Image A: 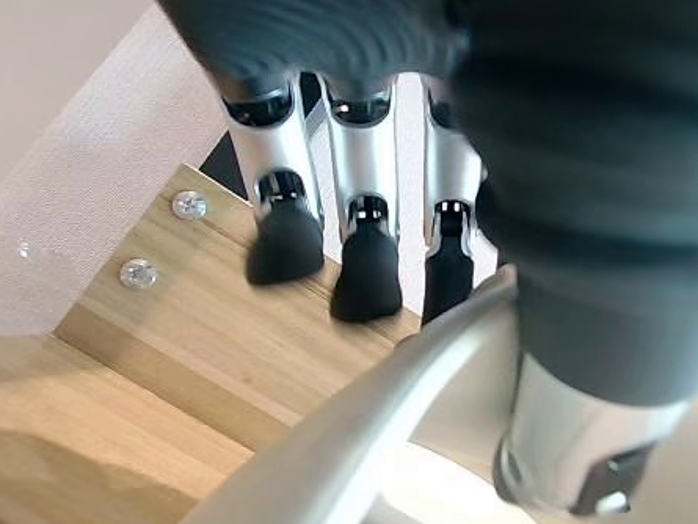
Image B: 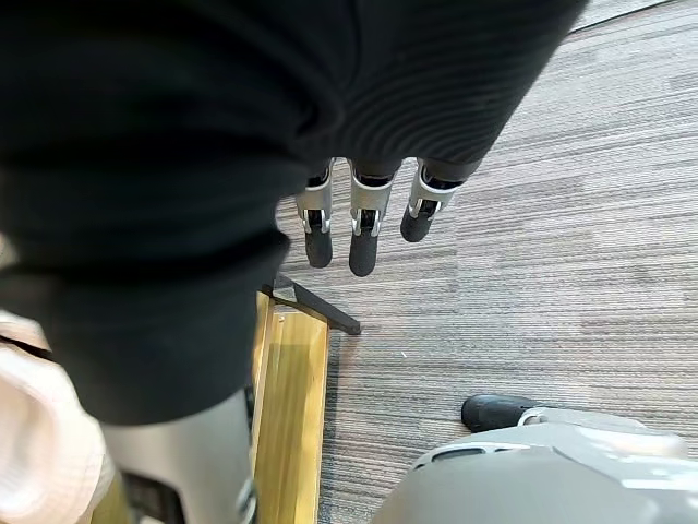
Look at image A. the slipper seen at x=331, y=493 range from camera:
52 mm.
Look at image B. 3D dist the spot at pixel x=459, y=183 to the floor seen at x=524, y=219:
510 mm.
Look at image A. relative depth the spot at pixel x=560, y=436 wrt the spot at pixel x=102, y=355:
-69 mm.
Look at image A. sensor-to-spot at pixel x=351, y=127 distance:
129 mm.
